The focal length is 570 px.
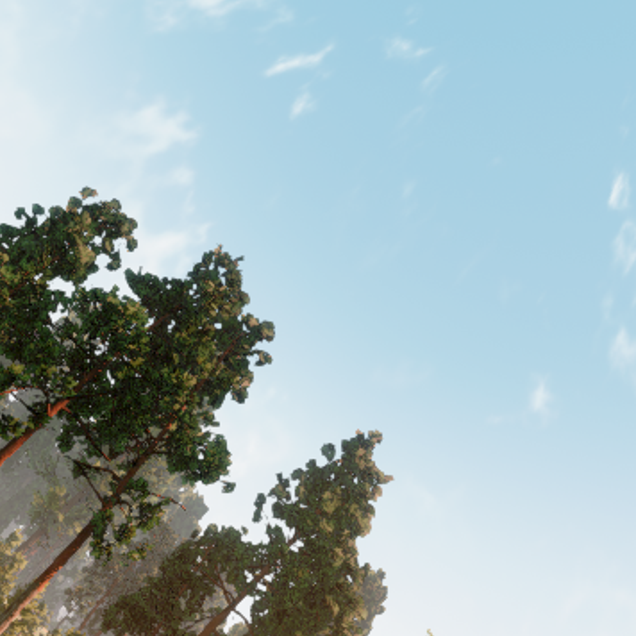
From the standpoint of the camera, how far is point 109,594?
76285 mm

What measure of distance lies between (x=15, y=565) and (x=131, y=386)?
1609 inches

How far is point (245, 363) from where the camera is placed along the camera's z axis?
51713mm

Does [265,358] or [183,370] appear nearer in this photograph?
[183,370]

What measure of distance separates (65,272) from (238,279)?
15.3m

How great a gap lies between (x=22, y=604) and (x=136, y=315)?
20.0m

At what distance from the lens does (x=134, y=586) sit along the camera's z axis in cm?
7626

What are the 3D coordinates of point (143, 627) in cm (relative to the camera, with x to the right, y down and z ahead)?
(-1462, 2524, 4750)

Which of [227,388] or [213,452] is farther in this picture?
[227,388]

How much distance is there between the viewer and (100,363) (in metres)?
39.6

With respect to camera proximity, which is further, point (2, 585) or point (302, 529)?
point (2, 585)

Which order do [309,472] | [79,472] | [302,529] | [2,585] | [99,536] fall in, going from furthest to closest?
[2,585]
[309,472]
[302,529]
[79,472]
[99,536]

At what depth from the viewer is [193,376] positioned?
44714 mm

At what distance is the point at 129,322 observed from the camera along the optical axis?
36.2m

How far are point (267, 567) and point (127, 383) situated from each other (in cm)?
2561

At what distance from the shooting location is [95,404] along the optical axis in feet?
130

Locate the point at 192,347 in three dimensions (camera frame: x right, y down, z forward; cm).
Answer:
(-1058, 231, 4614)

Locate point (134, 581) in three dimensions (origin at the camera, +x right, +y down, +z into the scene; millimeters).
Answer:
(-24707, 34561, 75960)

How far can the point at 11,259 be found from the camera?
34.6 m

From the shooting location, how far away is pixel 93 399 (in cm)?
4158

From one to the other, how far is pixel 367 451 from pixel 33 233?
4278 centimetres

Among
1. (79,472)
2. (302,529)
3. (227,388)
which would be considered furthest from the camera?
(302,529)

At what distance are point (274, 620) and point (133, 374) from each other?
24.5 m
